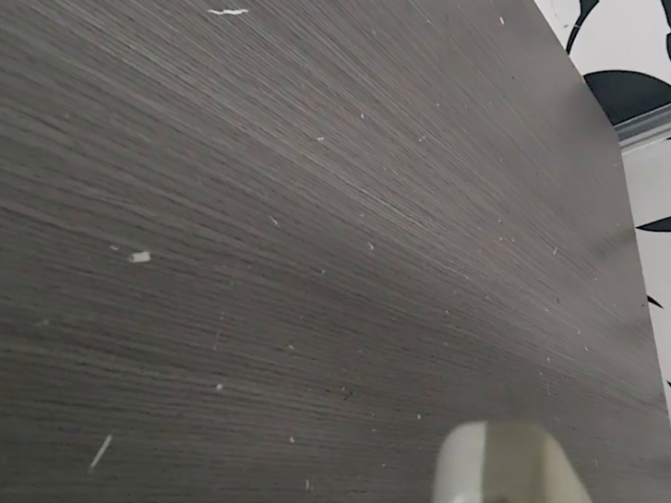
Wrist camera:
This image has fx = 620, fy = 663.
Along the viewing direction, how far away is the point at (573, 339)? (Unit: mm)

508 mm

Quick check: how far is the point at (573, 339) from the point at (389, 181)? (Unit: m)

0.259 m

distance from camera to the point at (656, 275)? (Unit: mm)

823 mm

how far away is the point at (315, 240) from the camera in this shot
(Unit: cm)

29.0 cm

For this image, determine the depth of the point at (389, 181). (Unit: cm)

34.9 cm

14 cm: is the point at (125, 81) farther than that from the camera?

yes

